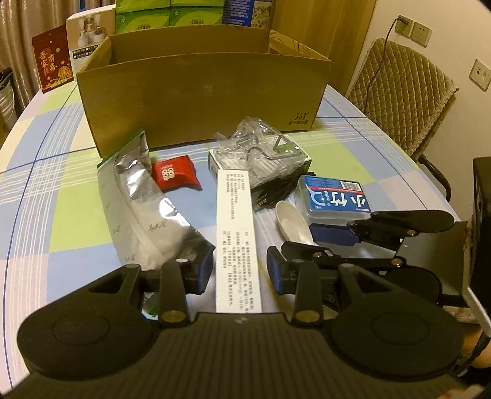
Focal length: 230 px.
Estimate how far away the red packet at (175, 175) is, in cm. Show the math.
Actual span ≈ 3.5 cm
Edges: (171, 158), (178, 188)
Span in pixels = √((178 - 171)² + (188 - 158)²) = 31 px
Distance from the camera = focal length × actual span / span in pixels = 230 × 3.5 / 31 = 26.0 cm
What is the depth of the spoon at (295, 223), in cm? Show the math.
Actual span ≈ 2.9 cm
Edges: (280, 232), (305, 219)
Span in pixels = √((305 - 280)² + (232 - 219)²) = 28 px
Distance from the camera = focal length × actual span / span in pixels = 230 × 2.9 / 28 = 23.8 cm
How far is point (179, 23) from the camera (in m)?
0.430
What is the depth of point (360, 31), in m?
0.734
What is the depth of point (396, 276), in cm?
11.2
